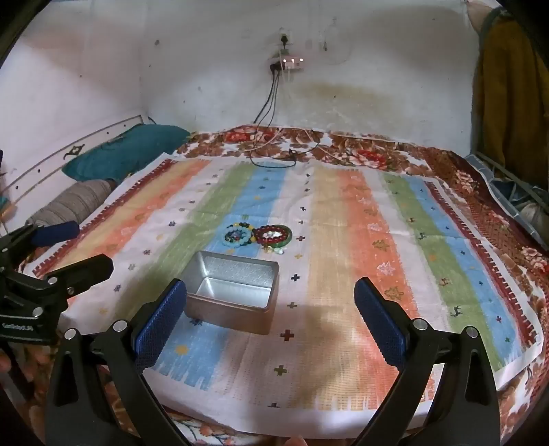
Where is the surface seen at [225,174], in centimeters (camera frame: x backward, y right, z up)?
(-75.9, -18.0, 18.8)

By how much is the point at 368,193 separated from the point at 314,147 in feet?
1.36

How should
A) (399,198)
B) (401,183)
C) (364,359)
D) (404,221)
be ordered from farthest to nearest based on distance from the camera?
(401,183) > (399,198) > (404,221) > (364,359)

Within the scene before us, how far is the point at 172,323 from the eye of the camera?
0.09 m

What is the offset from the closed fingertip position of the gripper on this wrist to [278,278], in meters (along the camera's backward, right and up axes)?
(-0.176, 0.005, -0.043)

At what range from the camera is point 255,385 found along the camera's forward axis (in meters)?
0.21

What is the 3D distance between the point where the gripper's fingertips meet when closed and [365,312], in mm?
58

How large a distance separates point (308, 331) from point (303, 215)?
312 millimetres

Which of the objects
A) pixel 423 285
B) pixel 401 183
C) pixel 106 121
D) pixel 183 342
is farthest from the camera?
pixel 106 121

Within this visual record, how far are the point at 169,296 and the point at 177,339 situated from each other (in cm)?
23.8

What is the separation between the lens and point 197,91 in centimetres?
101.3

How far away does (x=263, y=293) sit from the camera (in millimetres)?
344

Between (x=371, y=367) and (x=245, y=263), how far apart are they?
253mm

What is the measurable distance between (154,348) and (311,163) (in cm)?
83.8

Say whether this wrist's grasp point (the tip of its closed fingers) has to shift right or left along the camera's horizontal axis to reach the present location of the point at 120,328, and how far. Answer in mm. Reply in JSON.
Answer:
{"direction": "left", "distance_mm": 62}

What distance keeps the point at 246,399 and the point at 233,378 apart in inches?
1.37

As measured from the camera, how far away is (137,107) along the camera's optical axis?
1.04 m

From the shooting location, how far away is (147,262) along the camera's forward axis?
39.0 cm

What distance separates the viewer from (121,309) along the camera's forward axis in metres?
0.28

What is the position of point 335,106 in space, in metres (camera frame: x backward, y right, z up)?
(-0.939, 0.320, 0.612)

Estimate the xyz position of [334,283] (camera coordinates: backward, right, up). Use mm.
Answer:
(-359, 109, -106)

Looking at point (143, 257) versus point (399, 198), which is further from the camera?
point (399, 198)

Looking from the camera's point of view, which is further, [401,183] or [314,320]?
[401,183]

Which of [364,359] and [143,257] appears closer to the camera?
[364,359]

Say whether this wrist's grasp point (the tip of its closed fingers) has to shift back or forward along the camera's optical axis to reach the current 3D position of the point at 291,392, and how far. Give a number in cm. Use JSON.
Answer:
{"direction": "forward", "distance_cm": 7.0}

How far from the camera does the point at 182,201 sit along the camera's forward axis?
604 mm

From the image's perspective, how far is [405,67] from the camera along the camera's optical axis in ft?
2.33
